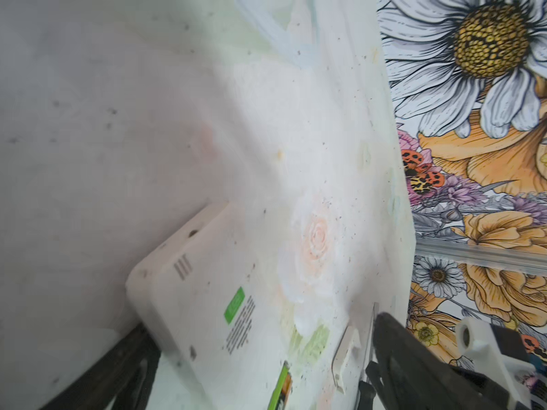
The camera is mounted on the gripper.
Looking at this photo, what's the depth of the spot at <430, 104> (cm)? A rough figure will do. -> 42 cm
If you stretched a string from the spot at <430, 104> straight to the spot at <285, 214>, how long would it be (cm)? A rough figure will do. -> 42 cm
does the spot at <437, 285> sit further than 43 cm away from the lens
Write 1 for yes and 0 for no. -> 1
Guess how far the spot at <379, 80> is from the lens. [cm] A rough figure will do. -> 34 cm
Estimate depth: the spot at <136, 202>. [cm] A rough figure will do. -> 9 cm
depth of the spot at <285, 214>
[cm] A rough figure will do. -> 17 cm
